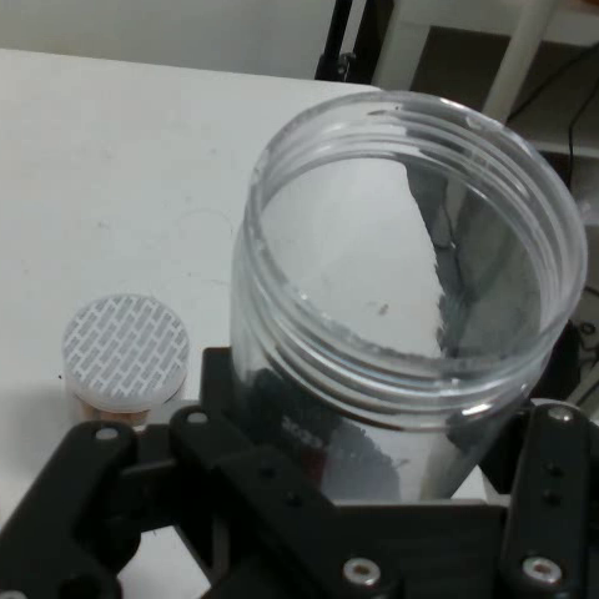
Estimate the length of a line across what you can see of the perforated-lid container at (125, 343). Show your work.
True size ≈ 6.0 cm
Edge pixels: (64, 360), (186, 360)
Apparent size = 186 - 64 = 122 px
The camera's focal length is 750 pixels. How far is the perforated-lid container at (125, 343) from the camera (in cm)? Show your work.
Depth = focal length × true size / apparent size = 750 × 6.0 / 122 = 36.9 cm
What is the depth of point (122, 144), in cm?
65.9
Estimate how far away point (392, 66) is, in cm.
115.0
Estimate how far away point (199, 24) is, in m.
1.059
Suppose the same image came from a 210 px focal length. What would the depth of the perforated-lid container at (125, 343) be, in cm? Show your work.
Depth = focal length × true size / apparent size = 210 × 6.0 / 122 = 10.3 cm
